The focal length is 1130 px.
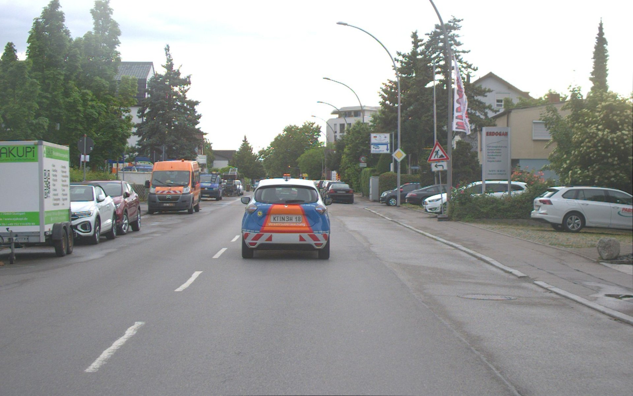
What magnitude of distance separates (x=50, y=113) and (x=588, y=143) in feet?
68.2

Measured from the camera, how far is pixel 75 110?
45000mm

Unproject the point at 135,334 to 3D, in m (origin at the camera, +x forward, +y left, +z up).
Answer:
(11.23, 1.78, -1.39)

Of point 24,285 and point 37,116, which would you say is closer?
point 24,285

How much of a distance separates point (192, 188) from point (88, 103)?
7985mm

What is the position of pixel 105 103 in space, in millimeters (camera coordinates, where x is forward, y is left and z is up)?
(46840, 8652, 3727)

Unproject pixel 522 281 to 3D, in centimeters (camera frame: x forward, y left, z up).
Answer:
(1850, -340, -142)

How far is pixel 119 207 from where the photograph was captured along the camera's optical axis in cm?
2975

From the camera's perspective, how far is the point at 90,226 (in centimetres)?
2703

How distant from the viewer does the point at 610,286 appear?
1757cm

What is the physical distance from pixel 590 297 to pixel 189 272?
21.3 ft

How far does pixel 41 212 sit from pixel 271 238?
188 inches

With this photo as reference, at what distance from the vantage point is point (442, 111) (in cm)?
7471

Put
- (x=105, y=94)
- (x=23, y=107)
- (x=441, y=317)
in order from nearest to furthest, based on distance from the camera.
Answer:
(x=441, y=317), (x=23, y=107), (x=105, y=94)

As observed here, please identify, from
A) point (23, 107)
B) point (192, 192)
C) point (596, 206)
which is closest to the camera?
point (596, 206)

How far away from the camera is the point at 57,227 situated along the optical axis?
22.5m

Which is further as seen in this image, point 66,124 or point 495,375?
point 66,124

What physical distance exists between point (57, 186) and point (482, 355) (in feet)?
46.2

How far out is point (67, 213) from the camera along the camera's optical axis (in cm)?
2356

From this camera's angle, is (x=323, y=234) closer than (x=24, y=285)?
No

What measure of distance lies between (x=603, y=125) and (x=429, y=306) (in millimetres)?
29004

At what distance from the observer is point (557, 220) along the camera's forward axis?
115ft

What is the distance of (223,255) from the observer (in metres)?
22.6
